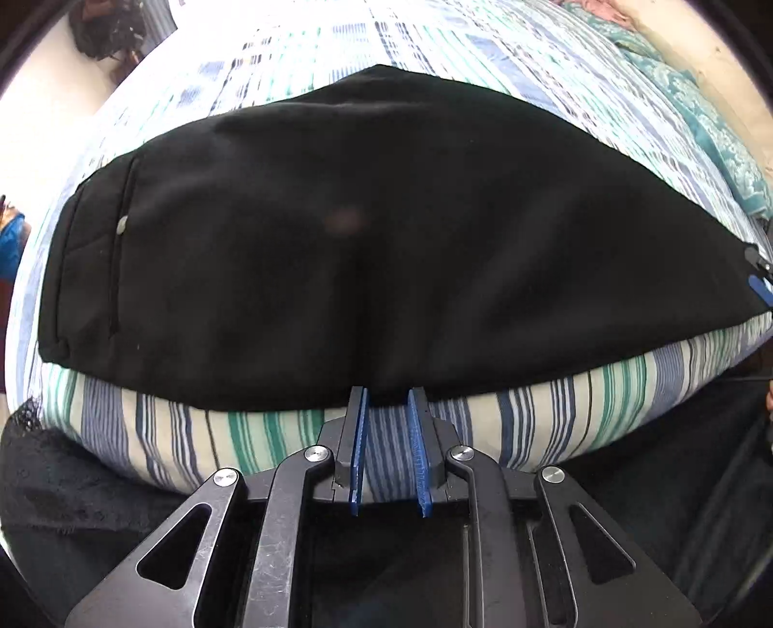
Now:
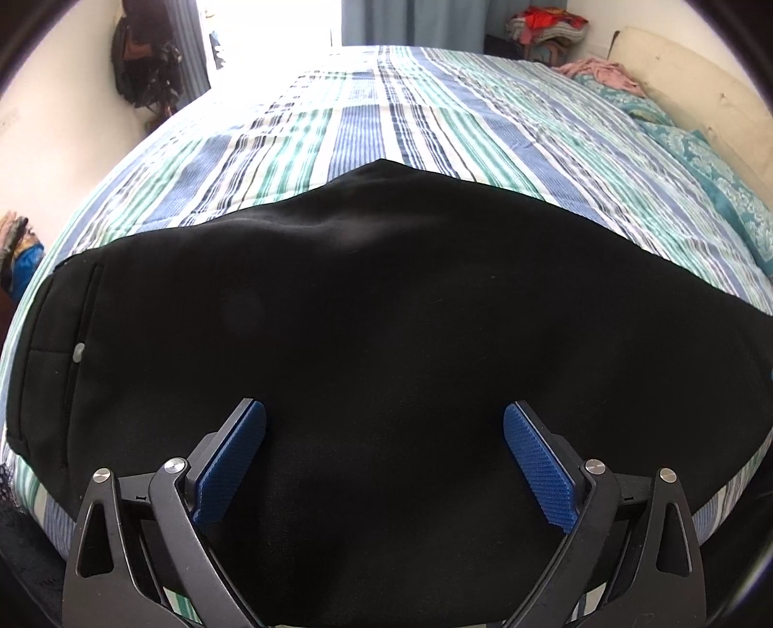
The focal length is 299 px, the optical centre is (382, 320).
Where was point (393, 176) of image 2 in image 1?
[389, 75]
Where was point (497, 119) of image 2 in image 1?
[477, 35]
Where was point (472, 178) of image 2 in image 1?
[452, 78]
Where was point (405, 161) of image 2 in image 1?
[395, 66]
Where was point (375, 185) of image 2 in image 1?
[374, 81]
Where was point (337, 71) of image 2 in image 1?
out of view
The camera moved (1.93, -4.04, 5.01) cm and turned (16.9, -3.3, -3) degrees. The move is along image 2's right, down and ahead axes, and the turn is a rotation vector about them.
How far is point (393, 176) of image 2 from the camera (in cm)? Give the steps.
Same point in image 1: (389, 75)
Lens distortion: too large to triangulate
Estimated depth ≈ 17.5 cm
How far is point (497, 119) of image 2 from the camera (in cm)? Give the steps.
Same point in image 1: (477, 35)
Lens distortion: too large to triangulate
Estimated depth ≈ 35.4 cm
